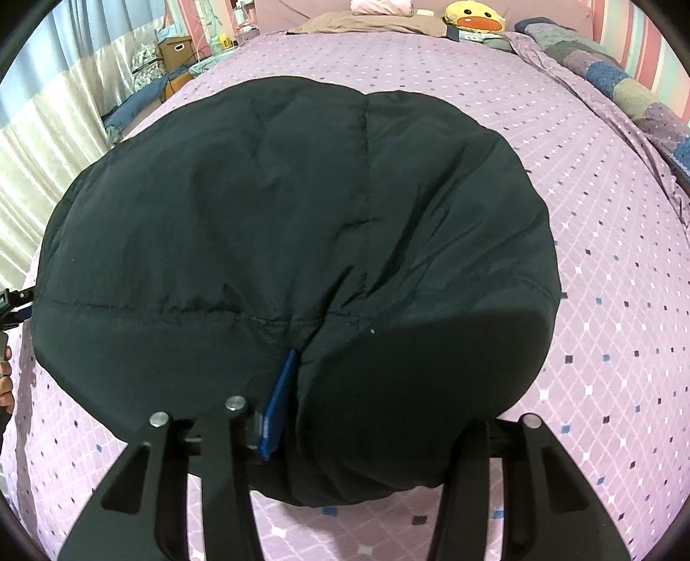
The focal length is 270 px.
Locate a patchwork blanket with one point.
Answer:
(626, 85)

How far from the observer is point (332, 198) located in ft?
0.44

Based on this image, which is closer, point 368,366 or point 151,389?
point 368,366

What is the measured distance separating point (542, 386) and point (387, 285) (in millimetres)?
126

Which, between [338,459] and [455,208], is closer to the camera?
[338,459]

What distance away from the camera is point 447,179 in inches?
4.96

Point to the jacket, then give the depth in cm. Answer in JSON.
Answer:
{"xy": [300, 193], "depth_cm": 13.8}

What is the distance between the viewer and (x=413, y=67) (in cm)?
41.2

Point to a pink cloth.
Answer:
(381, 4)

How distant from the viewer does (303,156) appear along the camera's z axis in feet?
0.47

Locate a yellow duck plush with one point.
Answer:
(474,17)

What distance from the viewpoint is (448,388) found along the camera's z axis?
77 mm

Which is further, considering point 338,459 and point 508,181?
point 508,181

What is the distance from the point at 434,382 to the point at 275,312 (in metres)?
0.08

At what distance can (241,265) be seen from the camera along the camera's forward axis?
129 mm

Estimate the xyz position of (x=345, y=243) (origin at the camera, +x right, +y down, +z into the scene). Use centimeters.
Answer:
(0.0, -1.7, 12.6)

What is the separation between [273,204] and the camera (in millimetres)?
138

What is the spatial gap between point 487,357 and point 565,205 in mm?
244

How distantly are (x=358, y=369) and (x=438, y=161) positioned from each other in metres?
0.11

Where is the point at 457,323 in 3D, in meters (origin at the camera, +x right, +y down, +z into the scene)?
(0.037, 0.014, 0.084)

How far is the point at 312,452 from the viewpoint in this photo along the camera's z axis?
0.09 m

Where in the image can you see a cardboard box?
[174,45]
